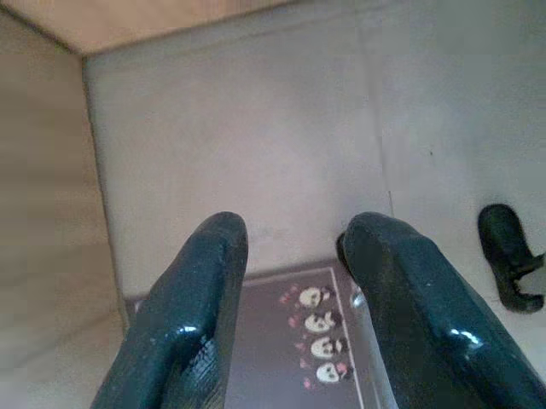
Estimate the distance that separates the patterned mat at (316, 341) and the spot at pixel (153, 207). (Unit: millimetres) 403
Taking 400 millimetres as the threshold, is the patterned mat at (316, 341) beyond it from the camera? yes
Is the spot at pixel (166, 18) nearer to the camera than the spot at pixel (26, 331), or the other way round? spot at pixel (26, 331)
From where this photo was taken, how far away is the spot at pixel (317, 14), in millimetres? 643
